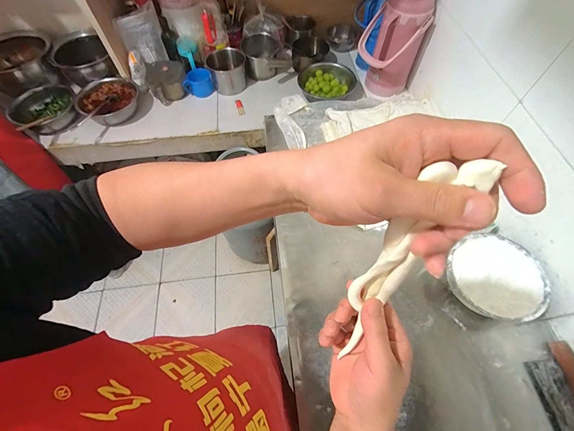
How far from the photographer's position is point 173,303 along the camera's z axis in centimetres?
146.5

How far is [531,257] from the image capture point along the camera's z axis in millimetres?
638

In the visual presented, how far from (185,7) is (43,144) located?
2.469 feet

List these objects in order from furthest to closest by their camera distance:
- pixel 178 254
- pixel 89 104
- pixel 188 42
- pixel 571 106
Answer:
1. pixel 178 254
2. pixel 188 42
3. pixel 89 104
4. pixel 571 106

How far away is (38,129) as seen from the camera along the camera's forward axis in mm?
993

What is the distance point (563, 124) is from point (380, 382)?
0.666 meters

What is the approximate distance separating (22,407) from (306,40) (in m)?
1.392

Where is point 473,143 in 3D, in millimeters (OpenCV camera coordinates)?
(101, -38, 148)

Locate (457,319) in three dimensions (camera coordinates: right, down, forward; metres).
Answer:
(0.403, 0.246, 0.651)

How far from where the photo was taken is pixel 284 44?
1.247m

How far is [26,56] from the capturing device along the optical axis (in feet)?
3.928

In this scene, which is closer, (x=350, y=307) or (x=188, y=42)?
(x=350, y=307)

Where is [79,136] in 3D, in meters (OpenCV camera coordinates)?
(-0.765, -0.289, 1.012)

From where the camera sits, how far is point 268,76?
120.2cm

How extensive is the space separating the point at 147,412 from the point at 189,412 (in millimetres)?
51

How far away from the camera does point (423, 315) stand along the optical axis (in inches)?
25.86

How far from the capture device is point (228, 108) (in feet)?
3.912

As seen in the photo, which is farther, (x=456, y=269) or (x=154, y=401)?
(x=456, y=269)

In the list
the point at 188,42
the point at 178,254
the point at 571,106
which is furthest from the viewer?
the point at 178,254

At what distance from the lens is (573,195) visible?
555 millimetres

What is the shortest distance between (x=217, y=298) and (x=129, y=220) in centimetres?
132.5

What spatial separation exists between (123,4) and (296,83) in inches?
29.68

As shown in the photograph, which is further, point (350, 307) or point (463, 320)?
point (463, 320)
